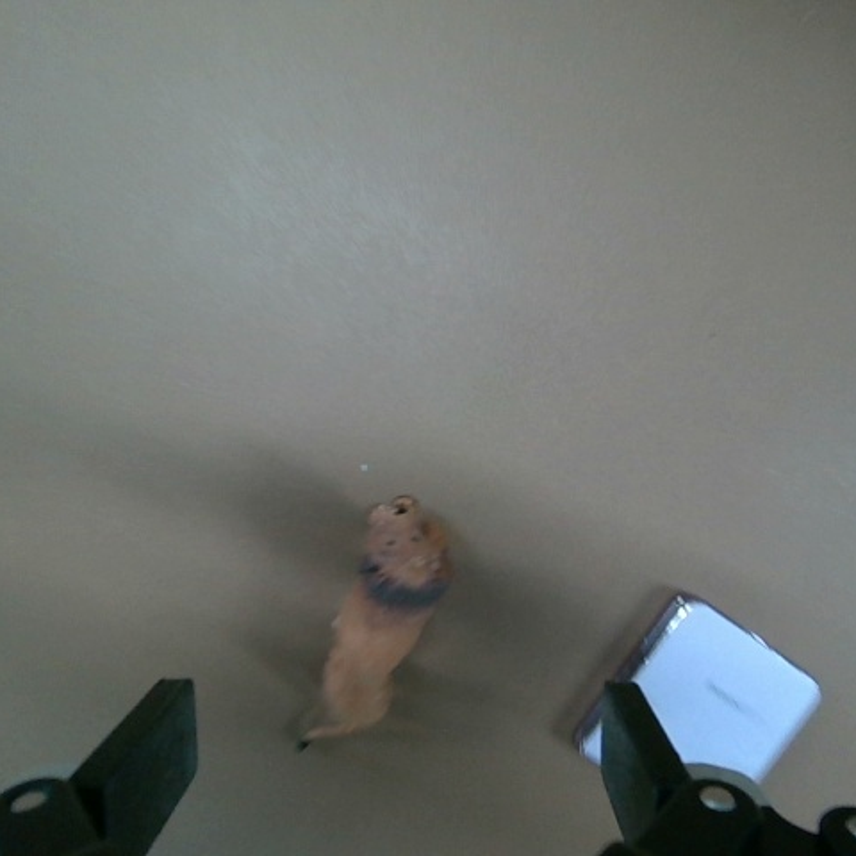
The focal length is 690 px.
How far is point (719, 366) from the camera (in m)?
0.302
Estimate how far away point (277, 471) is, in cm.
29.3
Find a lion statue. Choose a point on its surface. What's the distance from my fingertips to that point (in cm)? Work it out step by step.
Where the fingertips would meet: at (400, 697), depth ≈ 16.4 cm
Lion statue: at (386, 616), depth ≈ 25.5 cm
Ahead = object depth - fingertip depth = 25.5 - 16.4 = 9.1 cm
Right of the fingertips ≈ -1.1 cm
Down from the fingertips ≈ 0.4 cm
Total distance = sqrt(ahead^2 + right^2 + down^2) = sqrt(9.1^2 + (-1.1)^2 + 0.4^2) = 9.2 cm
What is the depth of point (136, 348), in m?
0.283
